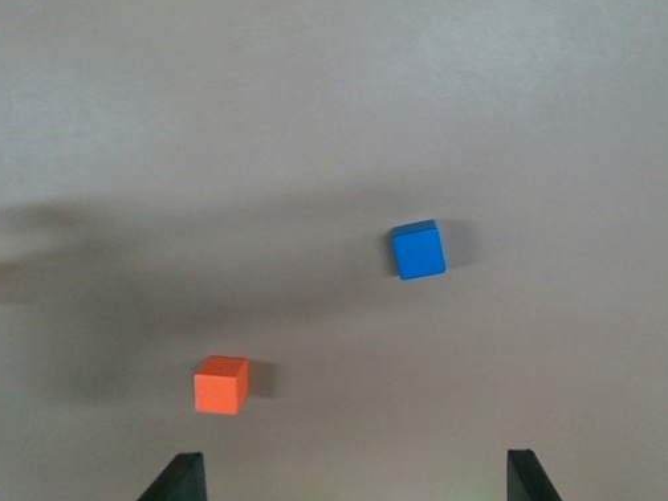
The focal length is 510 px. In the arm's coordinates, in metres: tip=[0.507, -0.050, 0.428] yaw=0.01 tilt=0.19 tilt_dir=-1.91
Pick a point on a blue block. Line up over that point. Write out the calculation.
Blue block: at (418, 247)
Going straight down, the gripper lands at: (401, 215)
Offset right in the image ≈ 0.019 m
Offset up in the image ≈ -0.025 m
Image right, in the arm's axes = (cos(yaw), sin(yaw)) = (cos(0.01), sin(0.01)) = (1.000, 0.010)
Image up, in the arm's axes = (-sin(yaw), cos(yaw)) = (-0.010, 1.000)
Move = offset right · image right + offset up · image up = 0.019 · (1.000, 0.010) + (-0.025) · (-0.010, 1.000) = (0.019, -0.025) m
Goal = tip + move = (0.507, -0.050) + (0.019, -0.025) = (0.526, -0.075) m
Distance to move = √(0.019² + (-0.025)²) = 0.031 m
Already lined up (within 0.02 m)? 0.031 ≥ 0.02, so no
